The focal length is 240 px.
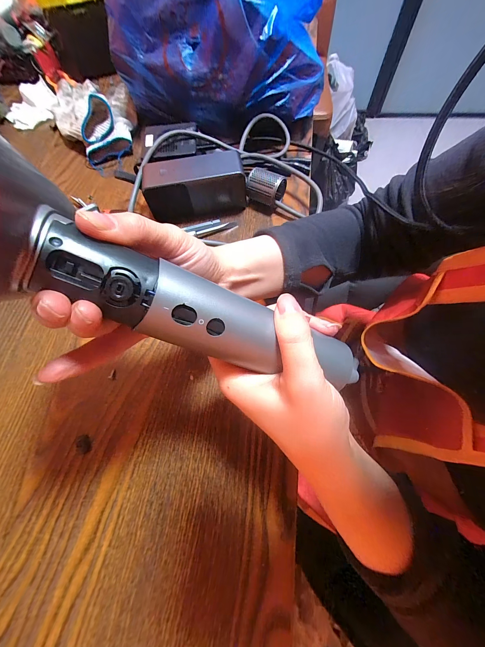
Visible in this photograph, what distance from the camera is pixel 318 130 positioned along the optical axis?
943 millimetres

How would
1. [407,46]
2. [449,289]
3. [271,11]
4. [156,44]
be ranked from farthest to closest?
[407,46], [156,44], [271,11], [449,289]

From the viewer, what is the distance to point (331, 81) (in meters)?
1.20

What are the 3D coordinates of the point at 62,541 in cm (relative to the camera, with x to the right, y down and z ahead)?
(-14.8, 17.9, 19.8)

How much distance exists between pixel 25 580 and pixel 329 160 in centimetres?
139.7

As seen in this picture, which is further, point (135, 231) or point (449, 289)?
point (449, 289)

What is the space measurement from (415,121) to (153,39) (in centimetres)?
177.3

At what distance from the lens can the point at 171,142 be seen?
1.093 feet

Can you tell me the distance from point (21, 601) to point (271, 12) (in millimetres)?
616

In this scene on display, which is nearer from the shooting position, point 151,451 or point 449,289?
point 449,289

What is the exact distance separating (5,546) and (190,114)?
54.2 centimetres

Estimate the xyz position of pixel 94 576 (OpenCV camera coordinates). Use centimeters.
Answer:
(-11.6, 19.7, 18.8)

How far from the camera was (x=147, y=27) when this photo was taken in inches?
12.12

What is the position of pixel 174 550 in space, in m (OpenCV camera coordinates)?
(-0.055, 0.183, 0.194)

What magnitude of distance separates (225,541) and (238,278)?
21.3cm

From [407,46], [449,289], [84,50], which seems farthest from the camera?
[407,46]

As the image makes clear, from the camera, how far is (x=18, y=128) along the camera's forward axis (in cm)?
43.8

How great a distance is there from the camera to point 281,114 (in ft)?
1.19

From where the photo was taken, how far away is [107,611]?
0.18 meters

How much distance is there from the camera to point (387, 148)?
139.5 cm

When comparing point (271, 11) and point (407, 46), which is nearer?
point (271, 11)

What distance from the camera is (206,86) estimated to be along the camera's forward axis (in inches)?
12.83

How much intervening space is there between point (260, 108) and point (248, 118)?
2.0 centimetres
